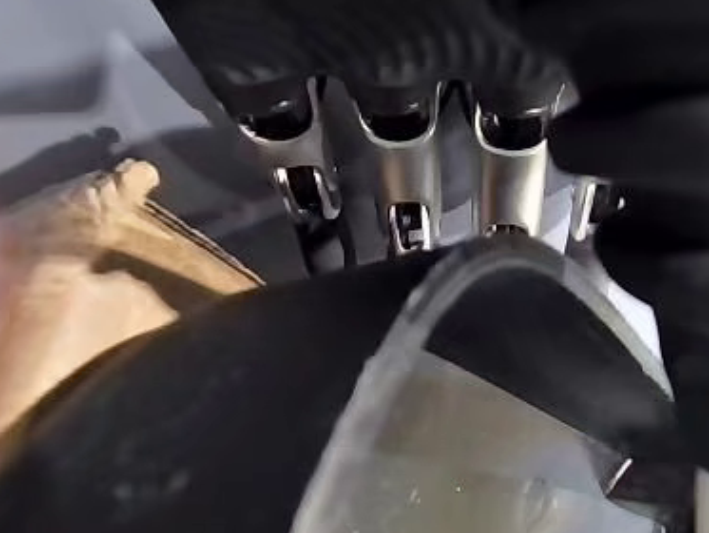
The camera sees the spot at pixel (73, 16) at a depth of 156 millimeters.
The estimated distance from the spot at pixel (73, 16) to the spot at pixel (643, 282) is 141 millimeters.
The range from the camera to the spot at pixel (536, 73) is 87 millimeters.
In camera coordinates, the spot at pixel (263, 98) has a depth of 111 millimeters.
